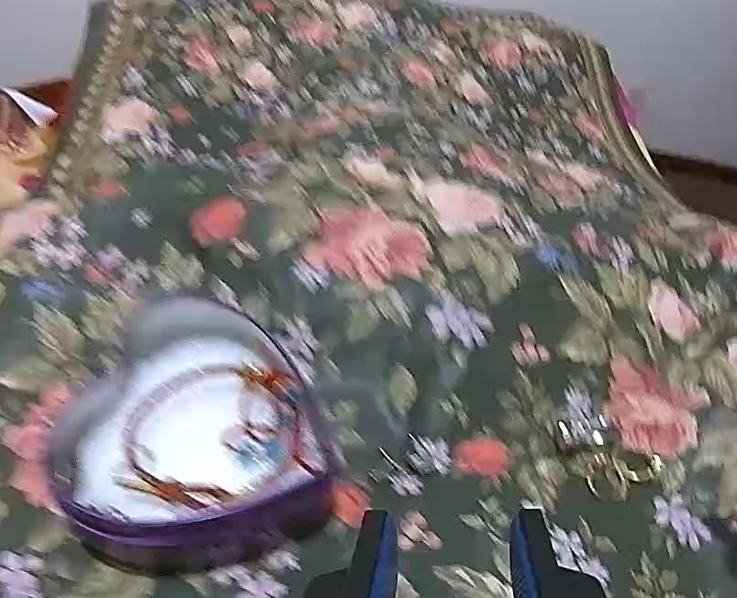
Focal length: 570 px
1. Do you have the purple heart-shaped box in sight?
Yes.
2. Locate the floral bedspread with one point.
(x=455, y=237)
